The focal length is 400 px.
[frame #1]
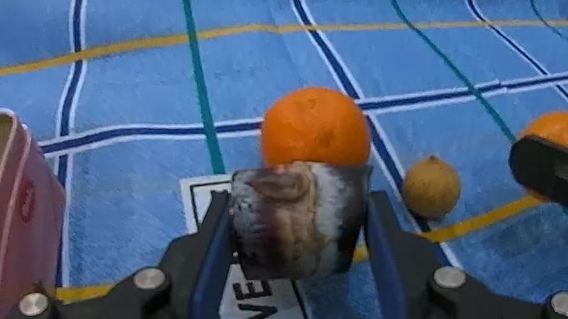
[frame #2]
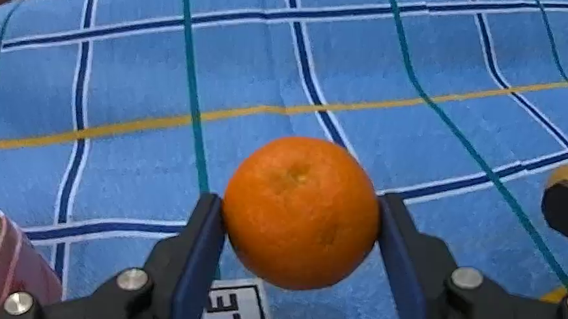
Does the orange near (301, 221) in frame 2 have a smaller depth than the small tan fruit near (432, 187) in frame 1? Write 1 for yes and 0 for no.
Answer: 1
